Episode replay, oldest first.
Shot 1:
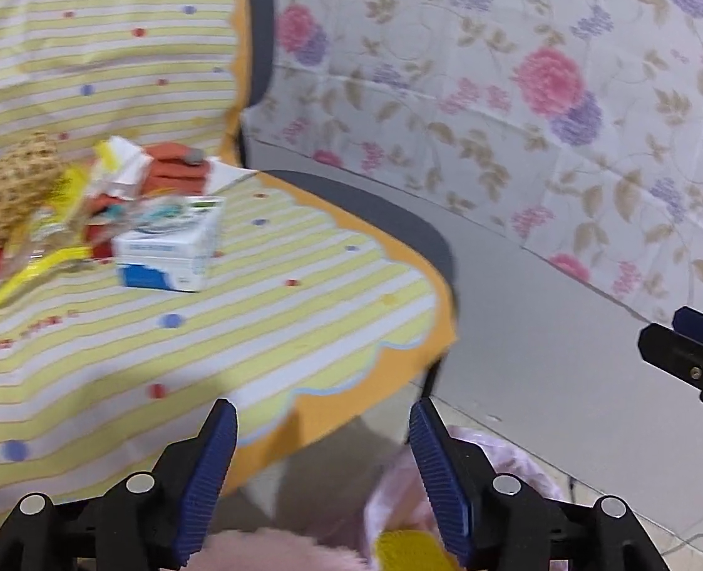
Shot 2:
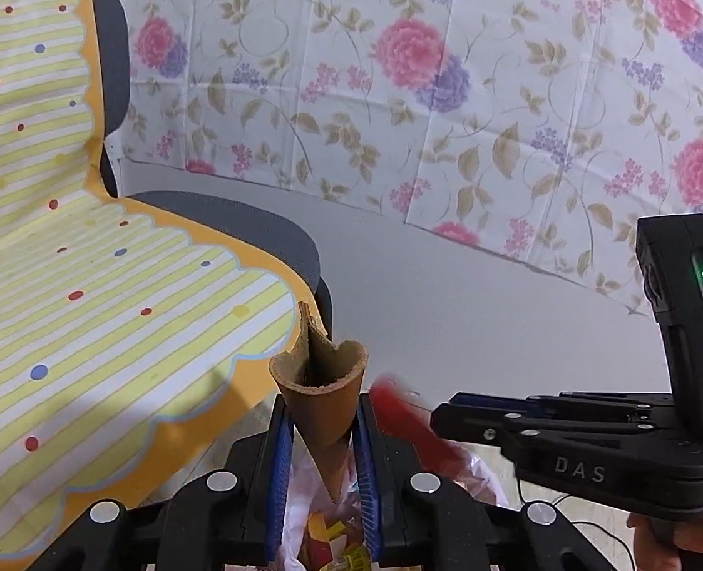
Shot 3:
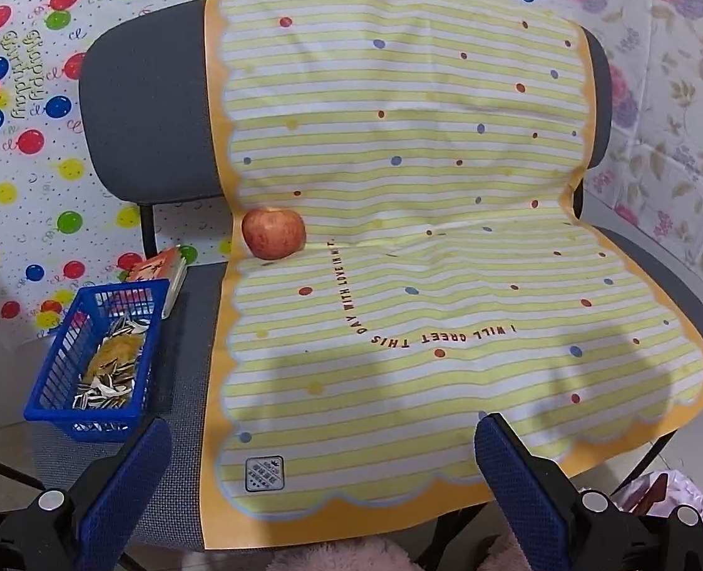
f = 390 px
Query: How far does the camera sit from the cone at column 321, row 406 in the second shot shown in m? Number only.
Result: 0.092
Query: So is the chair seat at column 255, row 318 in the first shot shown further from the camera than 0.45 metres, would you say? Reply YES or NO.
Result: NO
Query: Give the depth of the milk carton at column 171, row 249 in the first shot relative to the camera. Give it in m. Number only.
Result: 0.249
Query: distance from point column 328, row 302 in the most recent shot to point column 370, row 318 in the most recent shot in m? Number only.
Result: 0.055
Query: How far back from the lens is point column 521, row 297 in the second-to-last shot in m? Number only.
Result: 0.628
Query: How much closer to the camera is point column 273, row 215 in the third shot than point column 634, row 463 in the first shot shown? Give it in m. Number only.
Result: 0.117
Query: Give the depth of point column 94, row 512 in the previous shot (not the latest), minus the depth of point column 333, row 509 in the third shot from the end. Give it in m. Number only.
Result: -0.539
